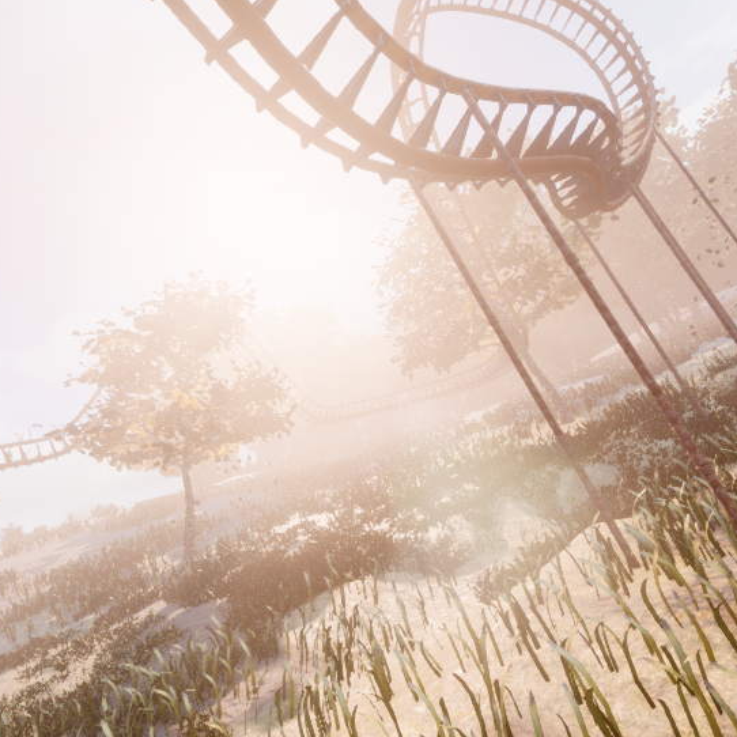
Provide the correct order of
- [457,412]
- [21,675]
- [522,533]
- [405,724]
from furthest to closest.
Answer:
[457,412], [21,675], [522,533], [405,724]

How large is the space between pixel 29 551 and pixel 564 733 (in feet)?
185

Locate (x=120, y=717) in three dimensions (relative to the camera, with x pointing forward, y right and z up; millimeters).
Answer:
(9329, -5204, -7380)

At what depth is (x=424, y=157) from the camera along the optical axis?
8432 millimetres

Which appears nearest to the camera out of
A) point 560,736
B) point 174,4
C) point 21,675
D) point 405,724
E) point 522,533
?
point 560,736

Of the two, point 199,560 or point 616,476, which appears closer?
point 616,476

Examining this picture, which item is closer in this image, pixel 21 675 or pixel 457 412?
pixel 21 675

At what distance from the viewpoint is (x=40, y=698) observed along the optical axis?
45.3ft

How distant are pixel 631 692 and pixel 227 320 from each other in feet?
83.9

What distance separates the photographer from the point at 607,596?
6.84 m

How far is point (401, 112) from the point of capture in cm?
2072

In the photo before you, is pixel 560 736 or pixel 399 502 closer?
pixel 560 736

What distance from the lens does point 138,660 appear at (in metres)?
13.4

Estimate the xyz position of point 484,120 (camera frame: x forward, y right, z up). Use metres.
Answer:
(8.11, 2.19, 4.61)

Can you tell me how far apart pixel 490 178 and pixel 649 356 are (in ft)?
156

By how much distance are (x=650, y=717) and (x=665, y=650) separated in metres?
0.74

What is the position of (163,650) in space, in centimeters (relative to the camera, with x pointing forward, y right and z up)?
(1347, -620, -864)

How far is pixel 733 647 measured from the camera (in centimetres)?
442

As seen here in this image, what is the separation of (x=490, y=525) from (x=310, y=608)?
20.7ft

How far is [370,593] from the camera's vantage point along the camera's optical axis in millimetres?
13059

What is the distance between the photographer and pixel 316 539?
20146 mm

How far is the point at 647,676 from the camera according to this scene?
4986 millimetres

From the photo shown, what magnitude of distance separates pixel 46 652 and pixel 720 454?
2542cm
